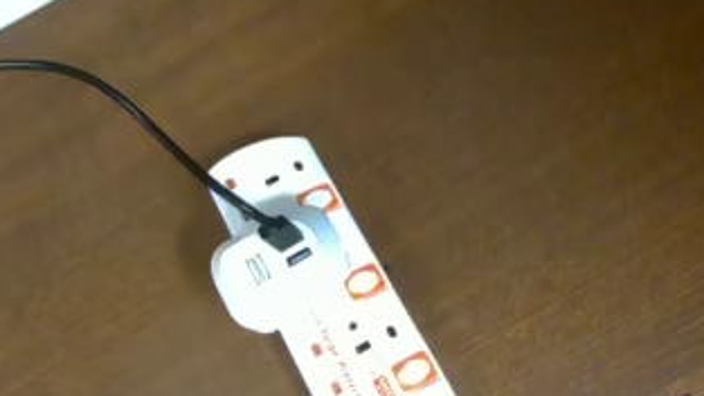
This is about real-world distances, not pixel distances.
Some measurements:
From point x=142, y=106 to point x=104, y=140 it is 3.4 cm.
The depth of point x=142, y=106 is 47.8 cm.
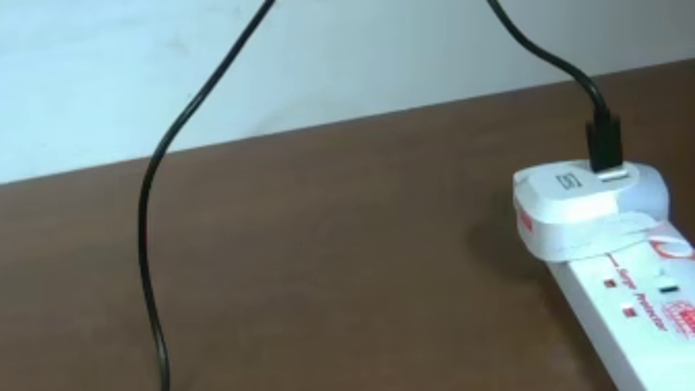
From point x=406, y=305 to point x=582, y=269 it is 9.4 cm.
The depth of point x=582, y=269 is 35.0 cm.
